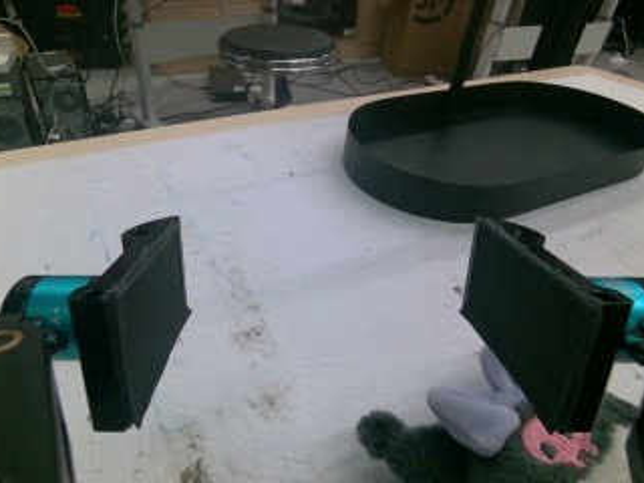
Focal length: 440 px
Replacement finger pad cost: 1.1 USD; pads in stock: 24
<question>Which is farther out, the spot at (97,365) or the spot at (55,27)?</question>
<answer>the spot at (55,27)</answer>
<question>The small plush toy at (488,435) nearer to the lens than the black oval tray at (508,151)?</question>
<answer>yes</answer>
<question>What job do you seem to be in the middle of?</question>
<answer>Probably picking up a plush toy</answer>
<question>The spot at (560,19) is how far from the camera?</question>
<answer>roughly 1403 mm</answer>
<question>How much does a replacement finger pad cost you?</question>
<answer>1.1 USD</answer>
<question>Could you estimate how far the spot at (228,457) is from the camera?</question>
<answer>roughly 165 mm</answer>
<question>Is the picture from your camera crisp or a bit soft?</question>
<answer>A bit soft and grainy</answer>
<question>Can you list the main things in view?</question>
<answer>Gripper fingers, plush toy, black tray, table, stool, cardboard box, cables</answer>
